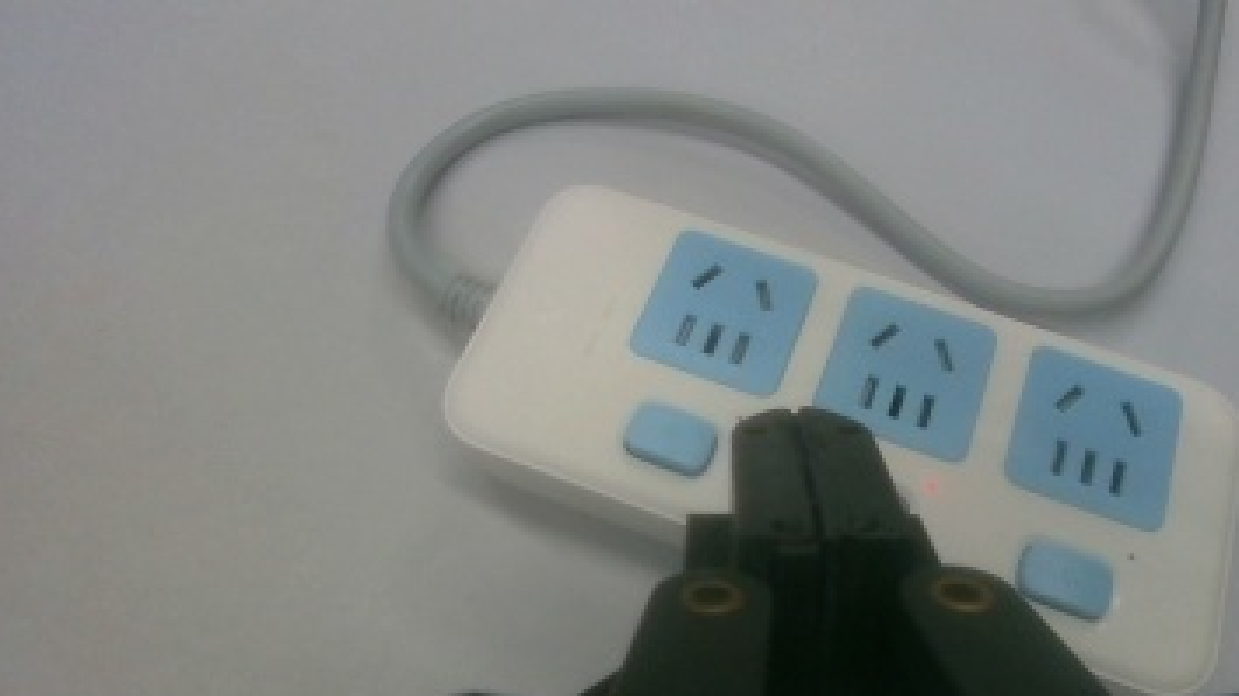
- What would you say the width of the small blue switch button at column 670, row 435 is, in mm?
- Roughly 17 millimeters.
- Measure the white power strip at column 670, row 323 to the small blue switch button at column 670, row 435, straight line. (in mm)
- approx 26 millimeters
